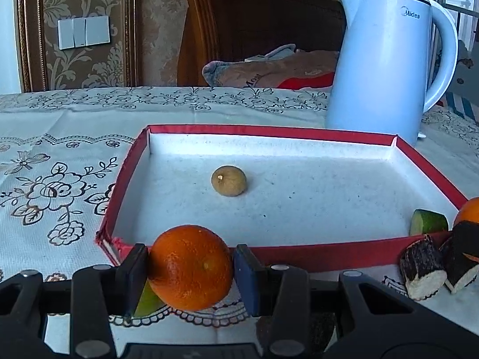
> If a lamp at the camera lit two equally pale objects, which would get more light, the white electric kettle or the orange @ <191, 266>?
The orange.
> Starting a slow upward pan at the bottom of the picture, which would a viewer see before the other: the white electric kettle or the orange @ <191, 266>?
The orange.
> If only the left half of the picture were kept, would the white electric kettle be cropped out?
Yes.
> If a loop walks image rows from top to bottom, which of the white electric kettle or the orange @ <191, 266> does it hit last?
The orange.
> The red-edged white tray @ <328, 254> lands on which side, right or left, if the image is flipped side-to-side?
Left.
> A list sorted from nearest to farthest from the camera puts the white electric kettle before the orange @ <191, 266>. Is that order correct or wrong?
Wrong.
